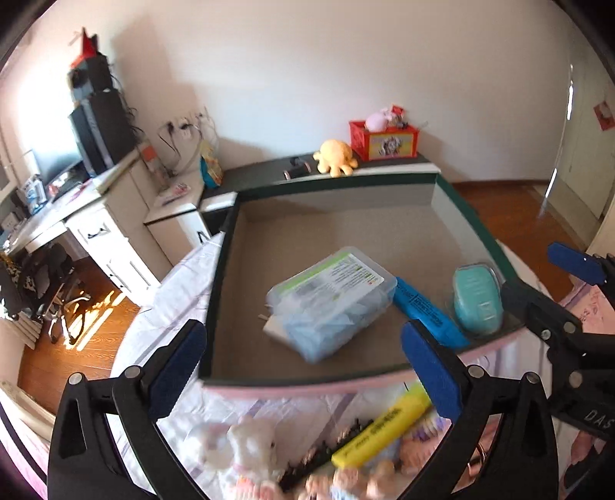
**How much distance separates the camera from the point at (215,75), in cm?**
The camera is 86.2 cm from the point at (215,75).

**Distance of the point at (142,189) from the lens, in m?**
Estimated at 0.947 m.

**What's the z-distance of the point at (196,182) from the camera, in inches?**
Depth: 41.5 in.

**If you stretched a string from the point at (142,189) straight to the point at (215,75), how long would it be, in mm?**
667 mm

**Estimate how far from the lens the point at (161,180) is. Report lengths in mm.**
About 1065 mm.

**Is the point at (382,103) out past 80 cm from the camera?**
yep

